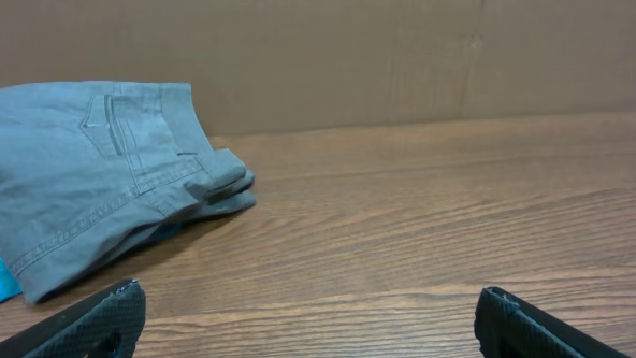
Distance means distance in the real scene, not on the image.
1. What is the direct line distance between the spot at column 5, row 16 and the spot at column 47, row 120? No need to be exact. Say it as you would aloud.
twenty-six centimetres
2. Camera distance of the spot at column 566, row 111? No need to be exact. Say it as you would aloud.
sixty-nine centimetres
3. I want to know how far the spot at column 566, row 111 is from the spot at column 33, row 10. No need to be exact. Say it as you would aloud.
ninety-two centimetres
4. how far between the spot at column 512, row 184 and the spot at column 211, row 151
No need to be exact. Say it as you would aloud.
thirty-eight centimetres
